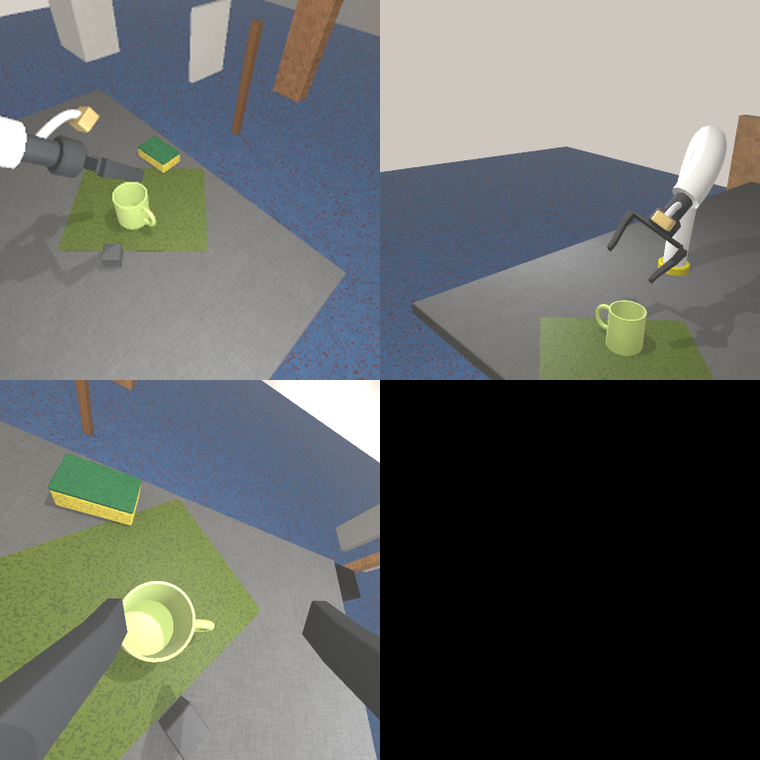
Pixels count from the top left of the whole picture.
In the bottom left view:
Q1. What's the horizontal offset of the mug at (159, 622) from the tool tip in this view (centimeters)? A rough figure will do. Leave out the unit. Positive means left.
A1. 6

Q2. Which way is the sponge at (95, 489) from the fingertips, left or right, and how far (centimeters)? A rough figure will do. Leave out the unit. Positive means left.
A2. 15

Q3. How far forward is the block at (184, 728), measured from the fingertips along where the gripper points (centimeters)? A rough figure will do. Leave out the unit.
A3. 3

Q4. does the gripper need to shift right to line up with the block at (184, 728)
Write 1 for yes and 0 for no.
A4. 0

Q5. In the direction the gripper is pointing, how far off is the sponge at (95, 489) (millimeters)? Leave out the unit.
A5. 197

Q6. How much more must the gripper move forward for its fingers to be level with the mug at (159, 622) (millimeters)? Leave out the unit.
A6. 124

